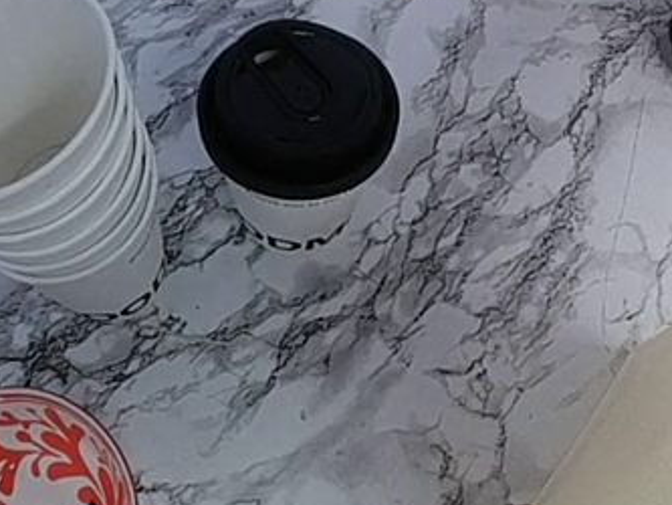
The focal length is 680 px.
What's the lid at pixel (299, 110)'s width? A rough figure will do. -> Probably around 87 mm.
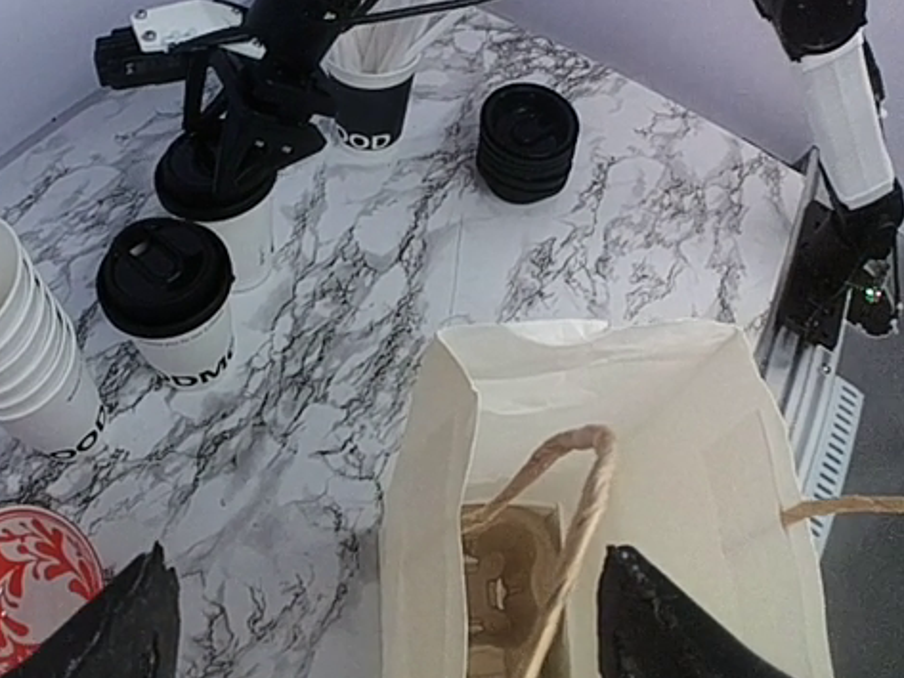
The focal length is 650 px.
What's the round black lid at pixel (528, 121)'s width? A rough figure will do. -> Probably around 88 mm.
